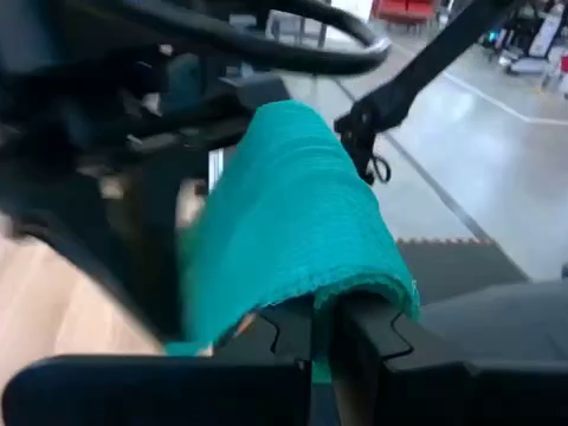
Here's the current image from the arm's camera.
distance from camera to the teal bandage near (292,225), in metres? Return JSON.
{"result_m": 0.10}

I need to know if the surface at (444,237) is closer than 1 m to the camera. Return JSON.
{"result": false}

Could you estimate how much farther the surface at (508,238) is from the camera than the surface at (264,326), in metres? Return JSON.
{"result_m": 2.05}

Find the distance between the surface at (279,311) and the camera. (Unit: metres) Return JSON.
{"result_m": 0.07}

